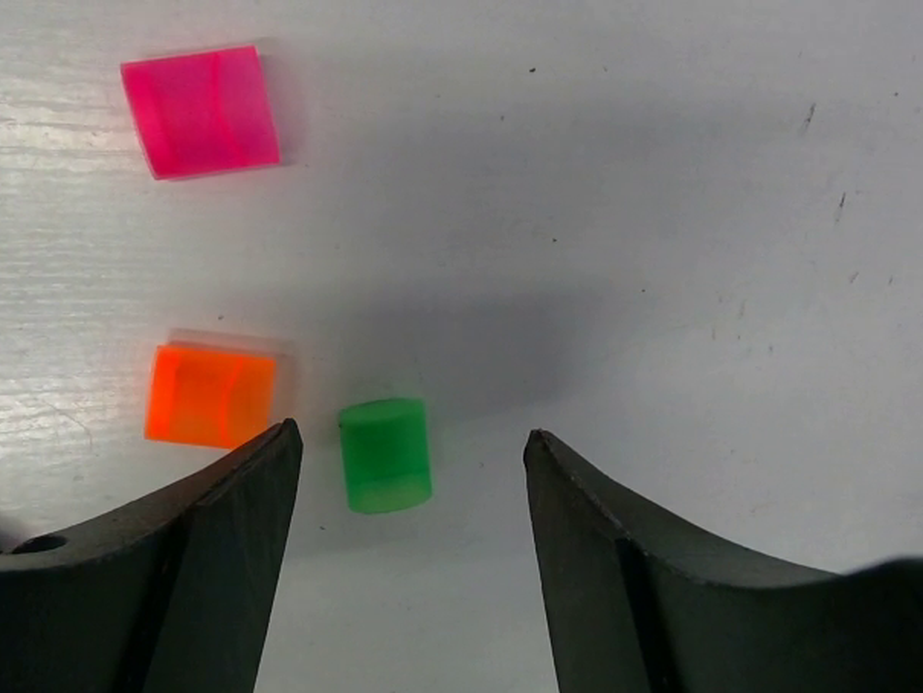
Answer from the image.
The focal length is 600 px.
Q1. With the least rotation, the arm should get the orange cap located at <209, 396> off the edge of the image. Should the camera yaw right or left? Return JSON.
A1. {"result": "right"}

Q2. Would turning the camera right swing it away from or toward the pink cap located at <202, 113>? Return JSON.
A2. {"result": "away from"}

